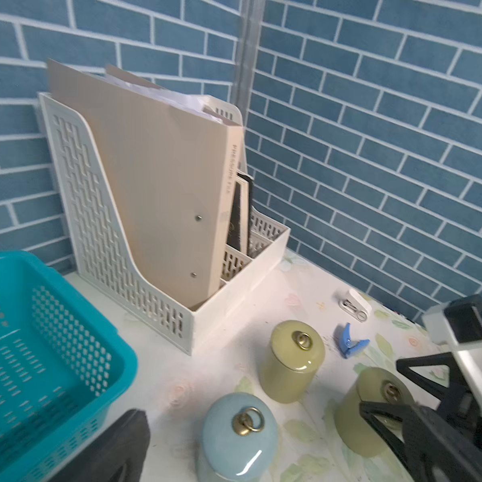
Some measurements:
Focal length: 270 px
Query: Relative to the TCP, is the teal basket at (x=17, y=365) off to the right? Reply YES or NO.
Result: NO
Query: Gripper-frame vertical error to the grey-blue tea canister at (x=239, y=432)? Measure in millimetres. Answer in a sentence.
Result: The TCP, moving up or down in the gripper's frame to center on the grey-blue tea canister at (x=239, y=432), needs to go 179 mm down.
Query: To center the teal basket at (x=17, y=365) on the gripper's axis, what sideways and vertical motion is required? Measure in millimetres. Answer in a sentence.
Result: Aligning the claw with the teal basket at (x=17, y=365) in the tool frame takes 337 mm left and 187 mm down.
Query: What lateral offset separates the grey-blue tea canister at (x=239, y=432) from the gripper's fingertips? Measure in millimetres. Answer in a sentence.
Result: Measured left/right from the fingertips, the grey-blue tea canister at (x=239, y=432) sits 35 mm left.
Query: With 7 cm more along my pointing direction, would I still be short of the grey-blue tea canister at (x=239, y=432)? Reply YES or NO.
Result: YES
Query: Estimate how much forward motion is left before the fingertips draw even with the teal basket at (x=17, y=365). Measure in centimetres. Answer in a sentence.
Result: Along the gripper's pointing direction, the teal basket at (x=17, y=365) lies ahead of the fingertips by 19.3 cm.
